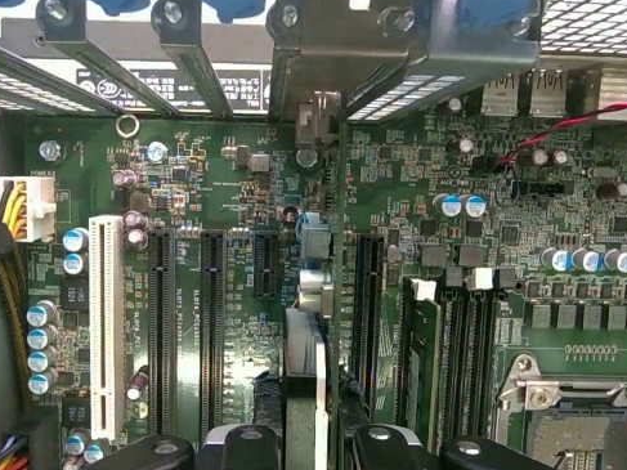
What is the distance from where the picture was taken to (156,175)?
19.5 centimetres

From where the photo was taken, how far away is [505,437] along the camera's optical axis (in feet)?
0.716

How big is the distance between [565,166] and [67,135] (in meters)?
0.197

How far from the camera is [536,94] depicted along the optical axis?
0.190 metres

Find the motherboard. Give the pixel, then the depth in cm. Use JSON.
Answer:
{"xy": [236, 171], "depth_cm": 19.8}

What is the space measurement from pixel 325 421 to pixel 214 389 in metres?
0.090

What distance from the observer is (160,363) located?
7.91 inches

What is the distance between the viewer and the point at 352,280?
206mm

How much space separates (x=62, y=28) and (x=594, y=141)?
0.199 m

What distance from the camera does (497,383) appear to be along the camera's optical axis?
21.7 centimetres

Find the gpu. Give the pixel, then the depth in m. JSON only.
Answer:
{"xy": [304, 366], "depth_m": 0.134}

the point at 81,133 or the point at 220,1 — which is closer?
the point at 220,1

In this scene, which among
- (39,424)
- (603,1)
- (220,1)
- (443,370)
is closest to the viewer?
(220,1)

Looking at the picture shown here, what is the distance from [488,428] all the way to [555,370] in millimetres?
37

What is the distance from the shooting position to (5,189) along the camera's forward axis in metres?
0.166

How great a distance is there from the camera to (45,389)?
192 mm

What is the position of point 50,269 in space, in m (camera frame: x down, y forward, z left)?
(0.014, 0.193, 0.104)

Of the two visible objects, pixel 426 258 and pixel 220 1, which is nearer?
pixel 220 1

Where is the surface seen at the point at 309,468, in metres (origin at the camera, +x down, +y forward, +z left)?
(0.059, 0.128, 0.001)
